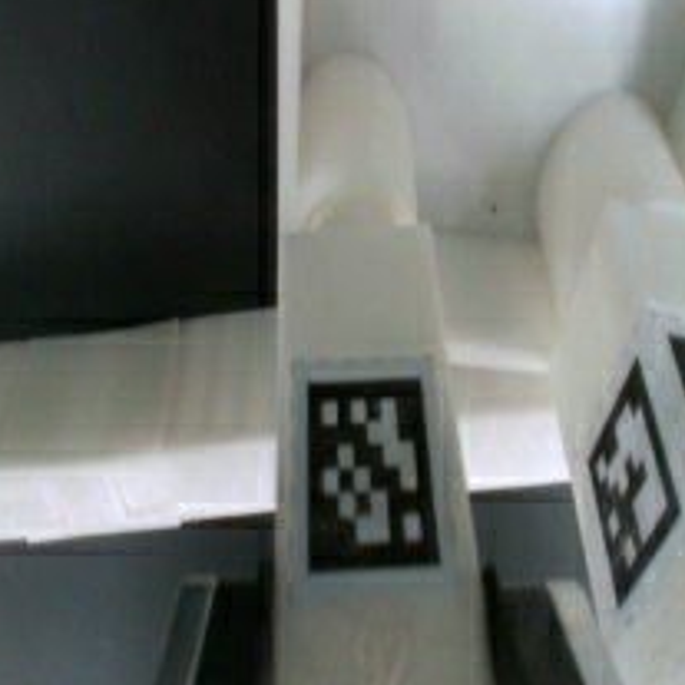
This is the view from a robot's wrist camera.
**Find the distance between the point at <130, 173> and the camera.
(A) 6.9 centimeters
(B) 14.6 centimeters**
B

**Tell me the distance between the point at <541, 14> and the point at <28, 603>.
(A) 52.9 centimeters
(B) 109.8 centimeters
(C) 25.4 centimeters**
C

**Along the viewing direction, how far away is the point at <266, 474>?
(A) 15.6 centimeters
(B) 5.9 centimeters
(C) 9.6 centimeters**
A

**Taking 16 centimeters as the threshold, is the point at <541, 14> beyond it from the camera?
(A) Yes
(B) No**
B

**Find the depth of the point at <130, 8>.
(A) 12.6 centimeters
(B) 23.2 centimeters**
A

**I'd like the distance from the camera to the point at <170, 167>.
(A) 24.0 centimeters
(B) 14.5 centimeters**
B

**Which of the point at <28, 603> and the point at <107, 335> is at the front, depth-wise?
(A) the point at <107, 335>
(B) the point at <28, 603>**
A

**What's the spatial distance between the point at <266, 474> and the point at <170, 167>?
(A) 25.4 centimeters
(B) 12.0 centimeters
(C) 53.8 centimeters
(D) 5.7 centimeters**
D

